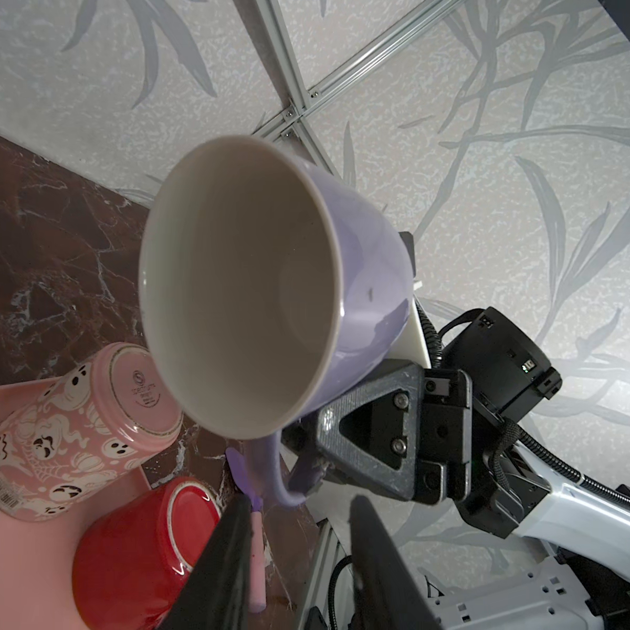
From the end effector fingertips to the pink ghost-patterned cup it is 19.2 cm.
